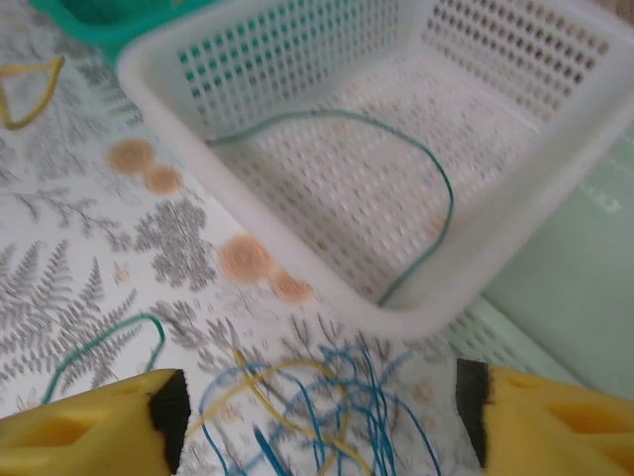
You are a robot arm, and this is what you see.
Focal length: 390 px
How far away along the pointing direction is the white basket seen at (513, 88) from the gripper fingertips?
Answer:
Approx. 0.340 m.
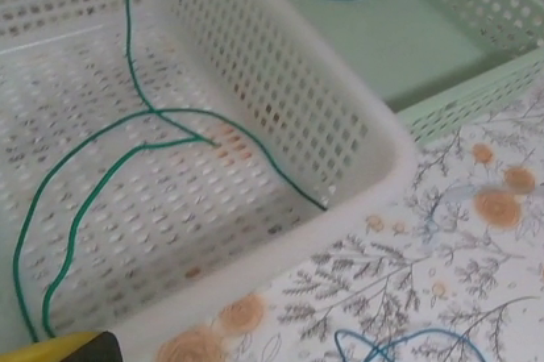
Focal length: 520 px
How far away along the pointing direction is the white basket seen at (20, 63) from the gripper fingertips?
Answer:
Approx. 0.340 m.
